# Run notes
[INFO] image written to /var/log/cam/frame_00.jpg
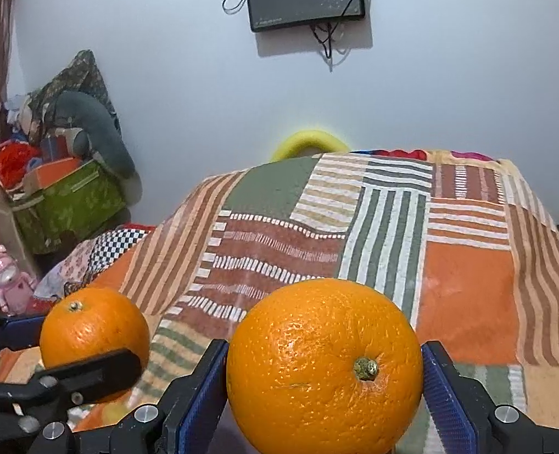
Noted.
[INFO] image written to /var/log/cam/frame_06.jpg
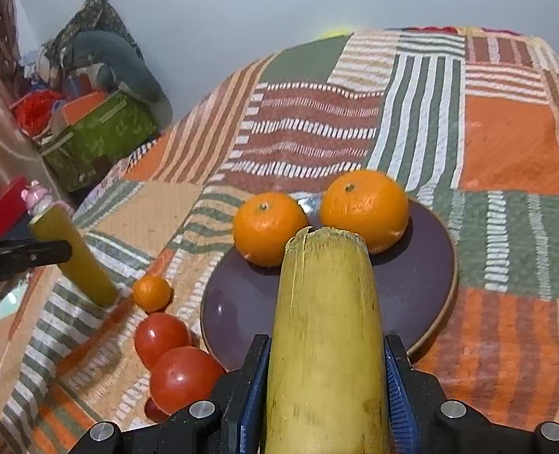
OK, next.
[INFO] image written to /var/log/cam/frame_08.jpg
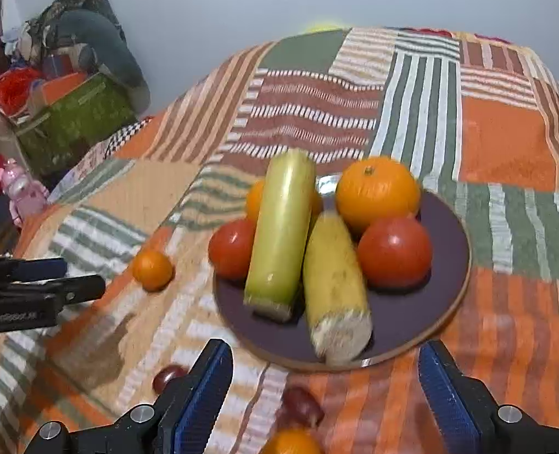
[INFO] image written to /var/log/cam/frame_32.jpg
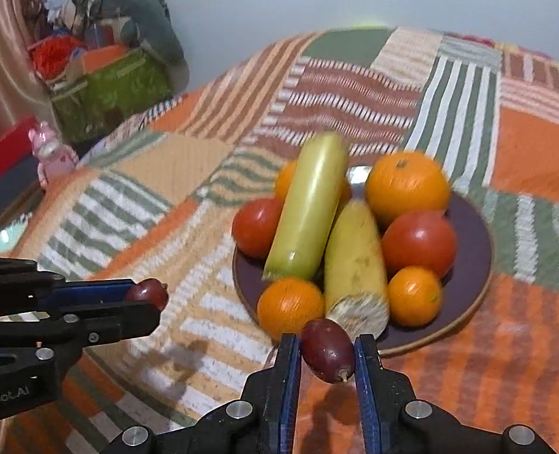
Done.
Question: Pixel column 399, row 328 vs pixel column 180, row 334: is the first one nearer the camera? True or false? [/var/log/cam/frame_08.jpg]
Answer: True

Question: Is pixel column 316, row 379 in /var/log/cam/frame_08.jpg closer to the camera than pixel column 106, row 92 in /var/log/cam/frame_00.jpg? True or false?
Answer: True

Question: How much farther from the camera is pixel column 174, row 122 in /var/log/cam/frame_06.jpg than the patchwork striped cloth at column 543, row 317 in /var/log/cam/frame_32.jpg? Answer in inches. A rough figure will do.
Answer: 58 inches

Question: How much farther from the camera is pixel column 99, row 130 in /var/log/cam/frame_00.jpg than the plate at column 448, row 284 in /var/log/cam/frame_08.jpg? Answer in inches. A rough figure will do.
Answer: 45 inches

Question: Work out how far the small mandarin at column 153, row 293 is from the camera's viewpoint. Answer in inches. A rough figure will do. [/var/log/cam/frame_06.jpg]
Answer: 12 inches

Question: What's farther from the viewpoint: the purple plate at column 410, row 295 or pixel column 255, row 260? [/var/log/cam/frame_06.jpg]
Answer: Pixel column 255, row 260

